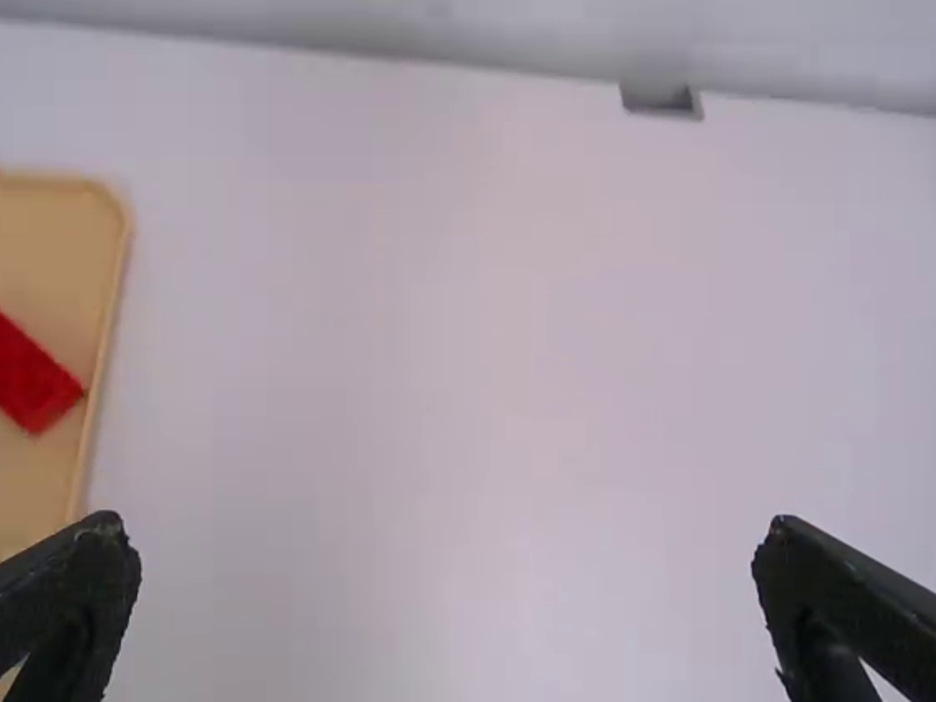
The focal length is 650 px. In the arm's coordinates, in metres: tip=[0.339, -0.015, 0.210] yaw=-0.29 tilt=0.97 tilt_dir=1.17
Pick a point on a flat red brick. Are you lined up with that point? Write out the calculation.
Flat red brick: at (10, 368)
Spot straight below the gripper: (363, 632)
Gap right in the image ≈ -0.175 m
Gap up in the image ≈ 0.112 m
Image right, in the arm's axes = (cos(yaw), sin(yaw)) = (cos(-0.29), sin(-0.29)) = (0.958, -0.286)
Image up, in the arm's axes = (-sin(yaw), cos(yaw)) = (0.286, 0.958)
Move = gap right × image right + gap up × image up = -0.175 × (0.958, -0.286) + 0.112 × (0.286, 0.958) = (-0.136, 0.157) m
Target = tip + move = (0.339, -0.015) + (-0.136, 0.157) = (0.203, 0.142) m
Distance to move = √((-0.136)² + 0.157²) = 0.208 m
Lined up (within 0.02 m)? 0.208 ≥ 0.02, so no
